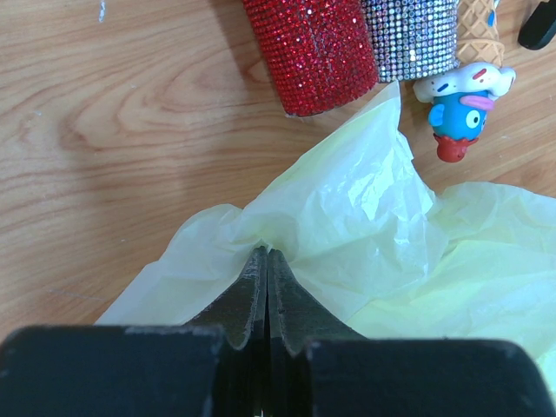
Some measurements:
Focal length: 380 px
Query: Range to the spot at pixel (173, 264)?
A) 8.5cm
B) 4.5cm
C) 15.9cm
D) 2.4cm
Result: C) 15.9cm
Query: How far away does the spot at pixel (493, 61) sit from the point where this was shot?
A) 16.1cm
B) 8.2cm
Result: A) 16.1cm
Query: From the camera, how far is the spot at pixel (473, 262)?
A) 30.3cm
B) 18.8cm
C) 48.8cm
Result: B) 18.8cm
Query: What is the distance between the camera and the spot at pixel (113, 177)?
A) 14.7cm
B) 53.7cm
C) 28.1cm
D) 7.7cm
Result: A) 14.7cm
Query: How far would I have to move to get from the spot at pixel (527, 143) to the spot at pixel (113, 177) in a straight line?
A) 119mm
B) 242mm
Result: B) 242mm
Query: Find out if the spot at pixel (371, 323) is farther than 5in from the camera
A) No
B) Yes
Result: B) Yes
